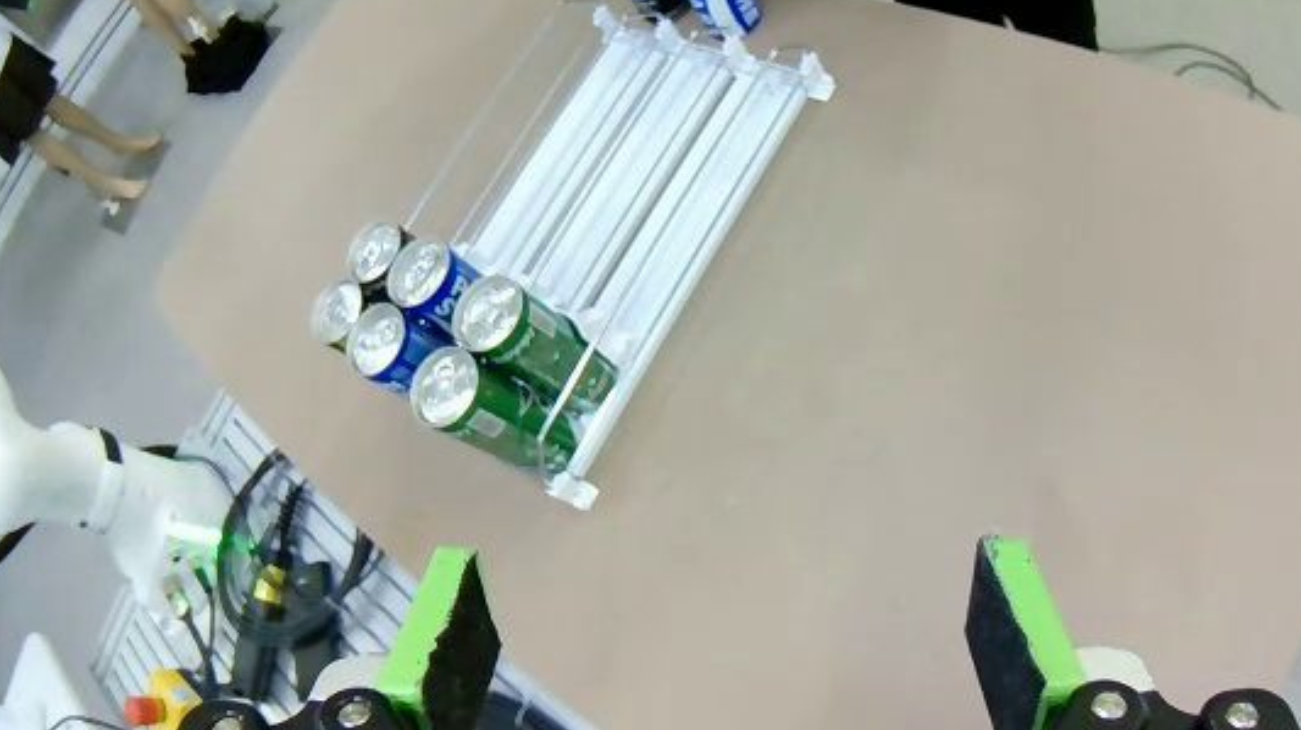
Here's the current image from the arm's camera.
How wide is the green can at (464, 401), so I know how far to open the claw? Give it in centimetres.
about 5 centimetres
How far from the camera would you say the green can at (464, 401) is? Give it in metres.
about 0.51 metres
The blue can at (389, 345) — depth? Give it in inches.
about 22 inches
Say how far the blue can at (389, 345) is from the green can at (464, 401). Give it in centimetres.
about 8 centimetres
